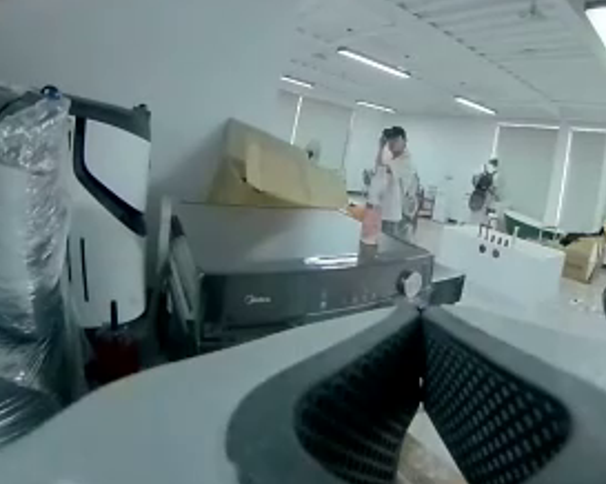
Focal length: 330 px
Q1. Is the washer at column 296, row 280 at a shallower depth than the spot at pixel column 291, row 223? Yes or no?
A1. yes

Q2. Checking: how far is the spot at pixel column 291, row 223 from the washer at column 296, row 280, in inches? Leave out the unit.
A2. 14.3

Q3. Need the closer of the spot at pixel column 571, row 358 and the spot at pixel column 562, row 223 to the camera.
A3. spot at pixel column 571, row 358

